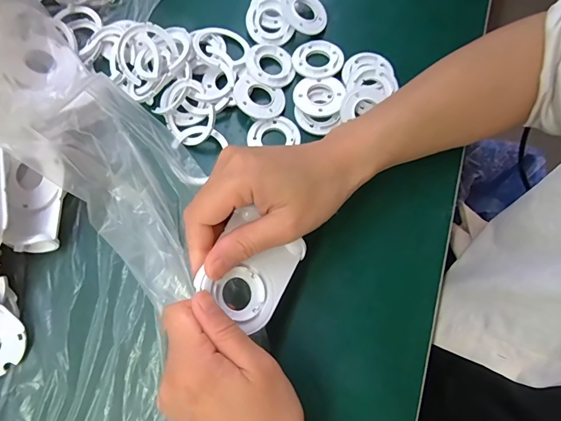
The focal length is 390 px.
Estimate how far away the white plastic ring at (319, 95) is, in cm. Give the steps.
Opposite edges: (292, 95), (344, 95)
True size ~ 4.5 cm
Apparent size = 344 - 292 = 52 px
Distance from the camera = focal length * true size / apparent size = 390 * 4.5 / 52 = 33.8 cm
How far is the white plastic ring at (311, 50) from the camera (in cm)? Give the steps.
Opposite edges: (291, 59), (344, 59)
True size ~ 4.7 cm
Apparent size = 344 - 291 = 53 px
Distance from the camera = focal length * true size / apparent size = 390 * 4.7 / 53 = 34.6 cm
